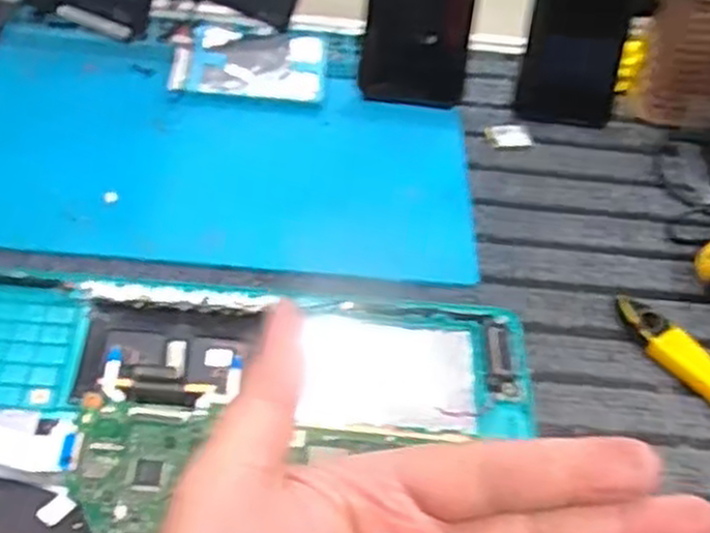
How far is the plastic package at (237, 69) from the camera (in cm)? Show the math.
Endpoints: (172, 55), (326, 70)
True size ~ 11.7 cm
Size in pixels = sqrt((326 - 172)**2 + (70 - 55)**2) = 155 px
Focal length ~ 820 px
Distance from the camera = focal length * true size / size in pixels = 820 * 11.7 / 155 = 61.9 cm
